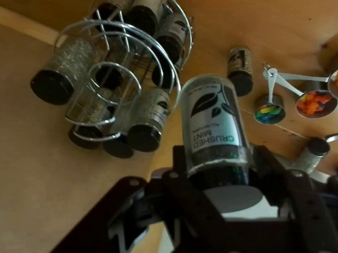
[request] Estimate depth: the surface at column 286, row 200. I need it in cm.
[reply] It's 10.8 cm away.
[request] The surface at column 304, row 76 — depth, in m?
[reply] Somewhere near 0.437 m.
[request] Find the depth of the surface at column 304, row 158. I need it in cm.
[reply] 58.9 cm from the camera.
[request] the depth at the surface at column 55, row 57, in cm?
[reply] It's roughly 31.2 cm from the lens.
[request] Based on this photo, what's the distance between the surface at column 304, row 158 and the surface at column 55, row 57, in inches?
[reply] Looks like 21.6 in.
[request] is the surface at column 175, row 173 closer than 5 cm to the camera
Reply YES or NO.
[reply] NO
